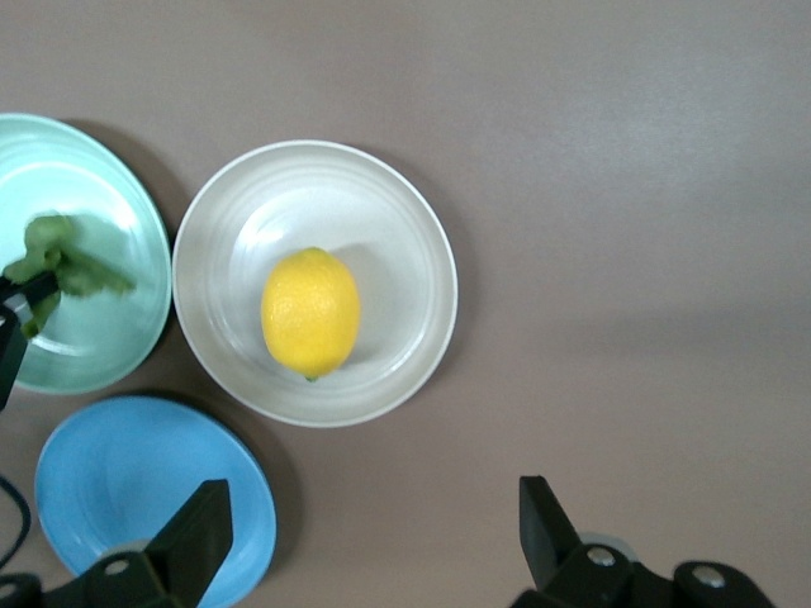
Would you advise leaving a smaller empty area for the plate at (288, 196) than for the lemon on a desk?
a) yes b) no
b)
Is it a mistake to think the lemon is larger in real life than the plate at (288, 196)?
a) yes b) no
a)
